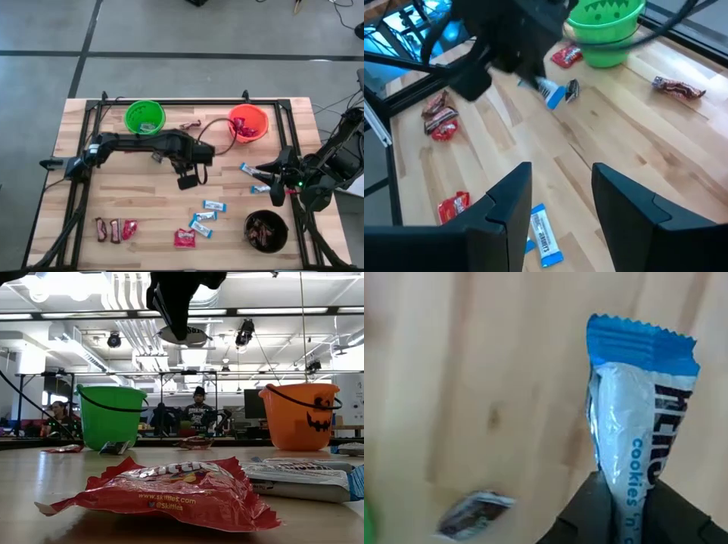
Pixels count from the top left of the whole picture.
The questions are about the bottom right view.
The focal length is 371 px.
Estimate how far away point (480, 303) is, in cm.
27.4
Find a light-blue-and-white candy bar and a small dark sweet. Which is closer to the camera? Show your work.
Light-blue-and-white candy bar: at (638, 428), depth: about 9.0 cm
Small dark sweet: at (475, 514), depth: about 29.2 cm
Comparison: 9.0 < 29.2
Closer: light-blue-and-white candy bar
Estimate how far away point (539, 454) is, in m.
0.29
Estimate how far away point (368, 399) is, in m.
0.30
